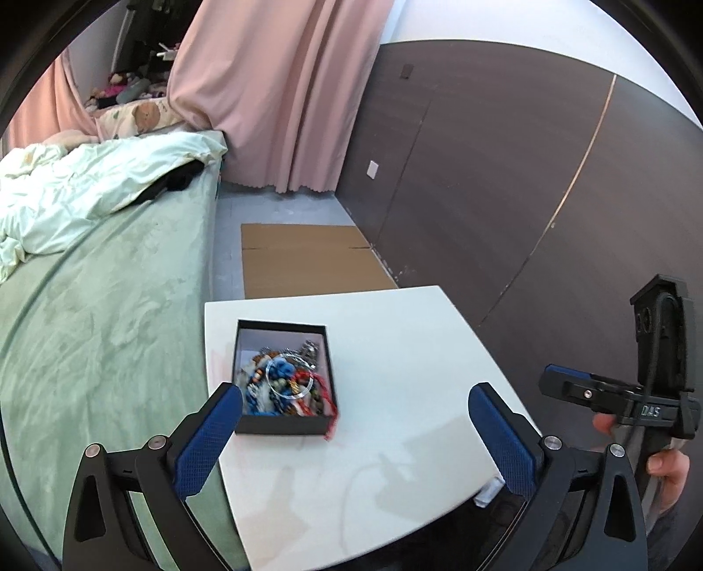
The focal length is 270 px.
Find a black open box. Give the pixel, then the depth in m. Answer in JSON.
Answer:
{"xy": [281, 424], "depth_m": 0.240}

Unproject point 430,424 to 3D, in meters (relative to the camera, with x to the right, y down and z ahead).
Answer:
(0.102, 0.159, 0.325)

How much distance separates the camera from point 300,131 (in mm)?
1373

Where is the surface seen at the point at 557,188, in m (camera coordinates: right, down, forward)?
(0.568, -0.327, 0.543)

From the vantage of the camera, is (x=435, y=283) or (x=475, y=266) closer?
(x=475, y=266)

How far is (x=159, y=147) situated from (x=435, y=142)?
40.29 inches

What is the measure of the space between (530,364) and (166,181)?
46.11 inches

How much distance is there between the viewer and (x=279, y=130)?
4.338 ft

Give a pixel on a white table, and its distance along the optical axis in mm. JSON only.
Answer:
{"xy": [396, 352], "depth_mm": 402}

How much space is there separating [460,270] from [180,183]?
96.5cm

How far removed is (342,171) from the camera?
173.9 centimetres

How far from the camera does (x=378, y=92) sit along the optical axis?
4.046ft

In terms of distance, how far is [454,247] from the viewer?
0.951 metres

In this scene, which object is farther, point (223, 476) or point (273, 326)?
point (273, 326)

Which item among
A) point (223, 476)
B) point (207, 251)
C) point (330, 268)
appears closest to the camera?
point (223, 476)

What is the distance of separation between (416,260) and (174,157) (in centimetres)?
100.7

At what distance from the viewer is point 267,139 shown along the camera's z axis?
4.374ft

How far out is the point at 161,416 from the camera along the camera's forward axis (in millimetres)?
232

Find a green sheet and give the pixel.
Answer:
[101,330]

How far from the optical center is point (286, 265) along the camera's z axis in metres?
1.191

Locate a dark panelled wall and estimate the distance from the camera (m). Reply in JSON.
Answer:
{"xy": [505, 175], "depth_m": 0.695}
